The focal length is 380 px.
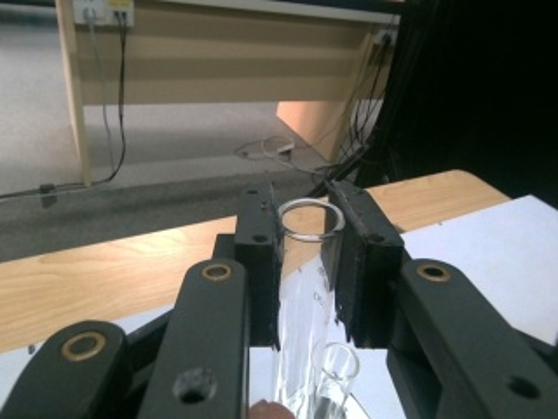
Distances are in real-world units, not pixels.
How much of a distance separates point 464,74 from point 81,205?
55.02 inches

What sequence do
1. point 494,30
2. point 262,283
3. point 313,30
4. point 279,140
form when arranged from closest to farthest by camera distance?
point 262,283 → point 494,30 → point 313,30 → point 279,140

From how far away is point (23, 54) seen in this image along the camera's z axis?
2.485 metres

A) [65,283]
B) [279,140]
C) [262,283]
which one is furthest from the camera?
[279,140]

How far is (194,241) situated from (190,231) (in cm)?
1.5

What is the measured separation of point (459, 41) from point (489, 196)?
0.884m

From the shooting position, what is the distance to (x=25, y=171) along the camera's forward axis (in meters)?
1.472

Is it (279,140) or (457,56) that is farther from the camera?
(279,140)

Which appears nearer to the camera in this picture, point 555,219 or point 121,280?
point 121,280

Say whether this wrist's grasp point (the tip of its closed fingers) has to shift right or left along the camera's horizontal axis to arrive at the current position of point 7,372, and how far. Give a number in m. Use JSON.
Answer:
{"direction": "left", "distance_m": 0.165}

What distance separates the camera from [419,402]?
0.068m

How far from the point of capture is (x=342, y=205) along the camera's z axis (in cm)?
9.7

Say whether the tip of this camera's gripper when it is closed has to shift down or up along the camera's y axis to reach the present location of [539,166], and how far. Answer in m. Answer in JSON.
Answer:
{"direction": "up", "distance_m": 0.121}

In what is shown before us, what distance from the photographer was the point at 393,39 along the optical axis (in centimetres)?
165.5

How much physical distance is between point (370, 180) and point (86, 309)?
54.67 inches

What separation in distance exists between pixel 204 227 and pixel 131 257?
79mm

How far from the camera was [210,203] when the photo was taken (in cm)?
151.7

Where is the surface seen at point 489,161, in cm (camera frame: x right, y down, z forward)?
(65.9, -15.1, 121.3)

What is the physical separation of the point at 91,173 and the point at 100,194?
0.350 feet

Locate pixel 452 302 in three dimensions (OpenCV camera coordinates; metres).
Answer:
(0.030, 0.016, 0.066)

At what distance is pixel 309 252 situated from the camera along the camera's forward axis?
3.39 inches

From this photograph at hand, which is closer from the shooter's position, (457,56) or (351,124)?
(457,56)

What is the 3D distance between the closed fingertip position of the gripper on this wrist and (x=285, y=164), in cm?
177.3

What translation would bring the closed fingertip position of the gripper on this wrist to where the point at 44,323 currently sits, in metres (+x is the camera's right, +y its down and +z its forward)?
(-0.174, 0.081, 0.153)

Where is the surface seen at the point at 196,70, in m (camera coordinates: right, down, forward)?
(-0.309, -0.515, 1.391)

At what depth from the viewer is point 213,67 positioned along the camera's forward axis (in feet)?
4.637

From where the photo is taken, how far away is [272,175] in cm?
177.1
